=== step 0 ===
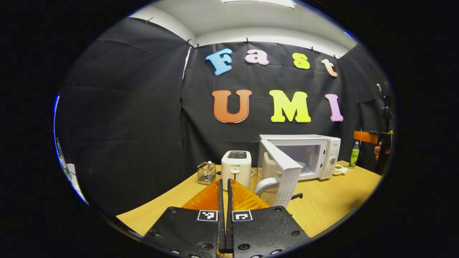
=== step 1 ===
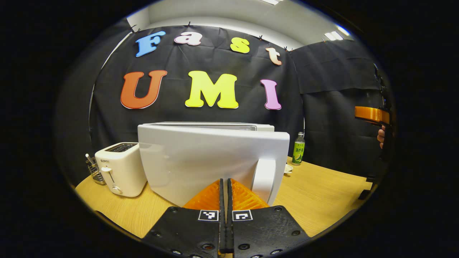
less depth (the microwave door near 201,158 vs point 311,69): microwave door near 201,158
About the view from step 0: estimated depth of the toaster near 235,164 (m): 0.392
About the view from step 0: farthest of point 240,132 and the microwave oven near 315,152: point 240,132
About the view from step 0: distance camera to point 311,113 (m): 0.725
